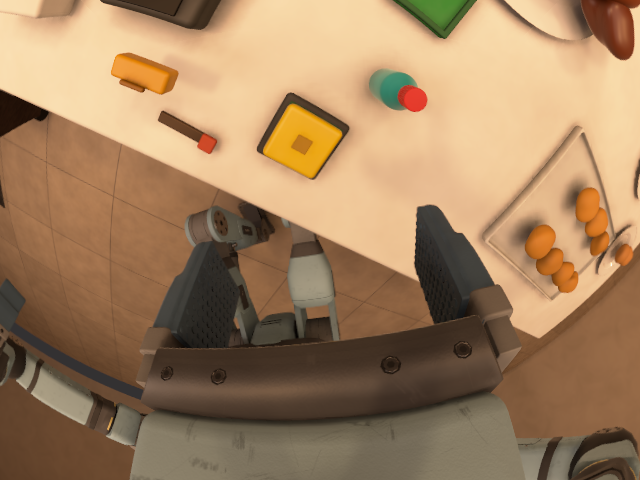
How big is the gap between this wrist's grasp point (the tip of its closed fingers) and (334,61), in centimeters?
33.3

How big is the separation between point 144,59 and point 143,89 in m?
0.05

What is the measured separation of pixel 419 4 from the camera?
0.27 meters

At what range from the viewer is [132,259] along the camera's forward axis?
158.4 cm

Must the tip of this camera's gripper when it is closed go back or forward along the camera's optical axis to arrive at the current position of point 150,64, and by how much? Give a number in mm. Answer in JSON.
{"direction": "forward", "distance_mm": 106}

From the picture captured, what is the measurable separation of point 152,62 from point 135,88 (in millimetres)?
41

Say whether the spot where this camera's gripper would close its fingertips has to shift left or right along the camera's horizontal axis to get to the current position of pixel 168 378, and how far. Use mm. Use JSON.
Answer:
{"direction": "left", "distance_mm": 41}

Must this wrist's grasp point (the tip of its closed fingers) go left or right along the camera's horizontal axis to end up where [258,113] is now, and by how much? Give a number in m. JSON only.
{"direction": "left", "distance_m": 0.092}

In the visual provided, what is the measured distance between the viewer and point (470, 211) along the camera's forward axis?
0.51 metres

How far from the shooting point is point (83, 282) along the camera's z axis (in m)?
1.73

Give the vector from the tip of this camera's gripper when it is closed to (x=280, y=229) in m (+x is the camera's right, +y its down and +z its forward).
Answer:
(-0.214, -0.064, 1.357)

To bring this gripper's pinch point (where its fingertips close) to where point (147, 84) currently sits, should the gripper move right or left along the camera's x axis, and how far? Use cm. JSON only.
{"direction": "left", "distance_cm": 20.6}

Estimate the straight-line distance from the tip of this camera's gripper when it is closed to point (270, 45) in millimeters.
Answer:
343

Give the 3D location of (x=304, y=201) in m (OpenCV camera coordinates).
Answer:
(-0.028, -0.068, 0.484)

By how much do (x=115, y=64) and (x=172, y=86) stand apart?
0.09 metres

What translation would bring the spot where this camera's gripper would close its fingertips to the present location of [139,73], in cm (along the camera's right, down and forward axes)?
(-21.5, -20.6, 10.5)

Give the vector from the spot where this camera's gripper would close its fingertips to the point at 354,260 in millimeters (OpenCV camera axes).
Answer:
(211, 118, 1528)

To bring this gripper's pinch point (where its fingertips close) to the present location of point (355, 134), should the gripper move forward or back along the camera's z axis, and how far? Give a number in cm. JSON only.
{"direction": "forward", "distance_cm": 27.8}

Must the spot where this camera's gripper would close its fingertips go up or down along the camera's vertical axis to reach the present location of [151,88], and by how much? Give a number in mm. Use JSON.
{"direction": "up", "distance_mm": 189}

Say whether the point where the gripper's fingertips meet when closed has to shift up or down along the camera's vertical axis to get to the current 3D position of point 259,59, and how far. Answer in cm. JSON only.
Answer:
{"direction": "up", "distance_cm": 26.5}
